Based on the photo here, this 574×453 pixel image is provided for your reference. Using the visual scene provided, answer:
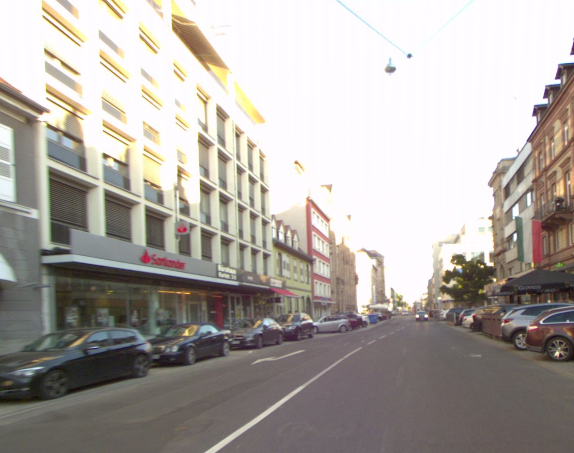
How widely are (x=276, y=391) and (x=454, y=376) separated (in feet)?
14.4

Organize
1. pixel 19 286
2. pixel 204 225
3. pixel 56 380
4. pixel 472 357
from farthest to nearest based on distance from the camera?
pixel 204 225 > pixel 19 286 > pixel 472 357 > pixel 56 380

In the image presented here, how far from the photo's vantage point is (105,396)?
9.71 metres

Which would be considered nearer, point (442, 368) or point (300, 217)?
point (442, 368)

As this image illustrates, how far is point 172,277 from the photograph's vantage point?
20.4 meters

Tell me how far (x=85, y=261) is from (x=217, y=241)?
12916mm

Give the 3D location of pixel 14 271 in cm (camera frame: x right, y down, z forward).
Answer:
(-816, 153, 1426)

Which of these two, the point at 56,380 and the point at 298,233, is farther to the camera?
the point at 298,233

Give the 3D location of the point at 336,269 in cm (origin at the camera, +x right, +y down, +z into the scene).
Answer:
(818, 690, 6637)

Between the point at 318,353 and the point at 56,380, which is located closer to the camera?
the point at 56,380

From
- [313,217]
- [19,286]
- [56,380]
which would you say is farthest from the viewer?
[313,217]

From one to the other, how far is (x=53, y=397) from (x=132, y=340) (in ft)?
9.21

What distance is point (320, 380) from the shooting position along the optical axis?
9551 mm

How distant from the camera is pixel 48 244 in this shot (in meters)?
15.6

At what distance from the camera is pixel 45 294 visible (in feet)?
50.3

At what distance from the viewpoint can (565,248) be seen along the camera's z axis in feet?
91.2

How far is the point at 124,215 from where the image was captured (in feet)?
68.5

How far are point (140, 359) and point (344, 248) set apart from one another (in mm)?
67840

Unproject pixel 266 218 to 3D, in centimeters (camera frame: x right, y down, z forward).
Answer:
(-144, -47, 3728)

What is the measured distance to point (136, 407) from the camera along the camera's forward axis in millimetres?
8042

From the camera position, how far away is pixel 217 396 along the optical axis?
28.2 ft

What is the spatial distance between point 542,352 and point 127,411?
1006 centimetres

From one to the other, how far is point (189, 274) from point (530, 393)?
17612 millimetres
